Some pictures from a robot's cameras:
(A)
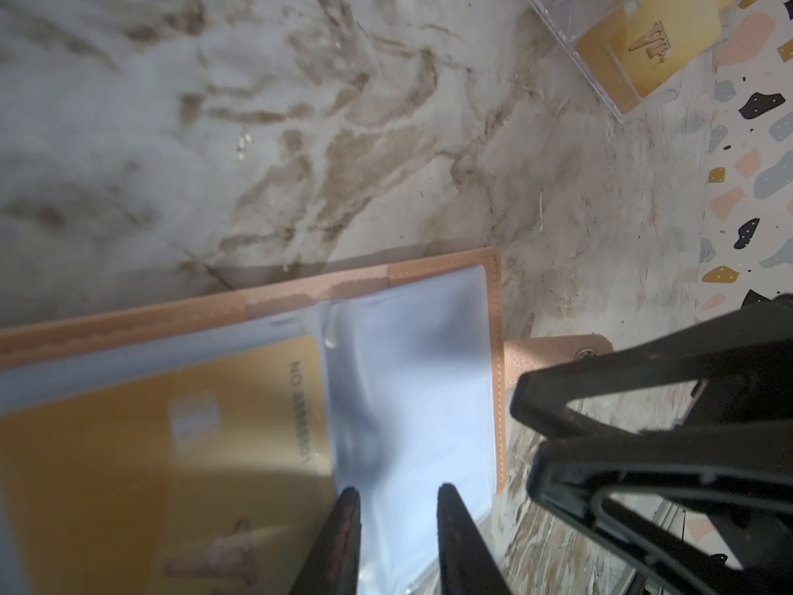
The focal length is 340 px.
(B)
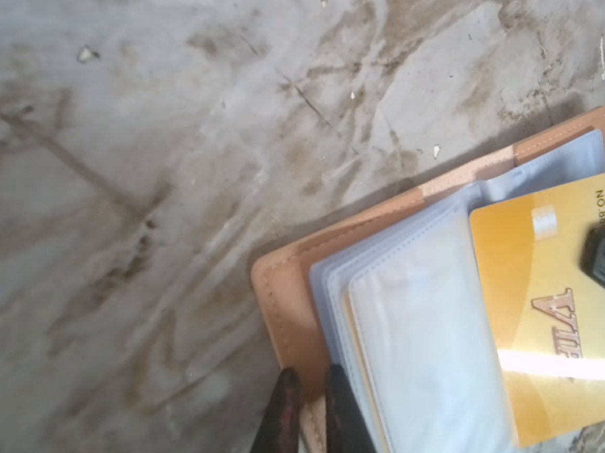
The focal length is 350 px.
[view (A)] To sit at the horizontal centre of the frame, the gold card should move right.
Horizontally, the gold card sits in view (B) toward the right.
